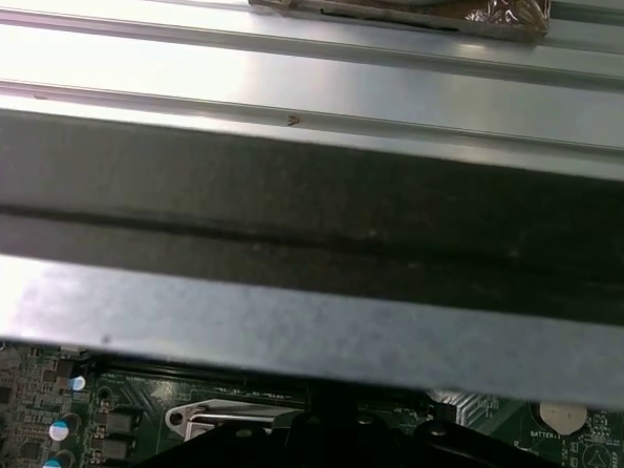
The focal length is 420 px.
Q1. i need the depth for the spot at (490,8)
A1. 0.217 meters.

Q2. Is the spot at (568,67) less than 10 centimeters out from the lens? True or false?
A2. False.

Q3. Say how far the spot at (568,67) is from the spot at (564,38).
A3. 0.017 meters.

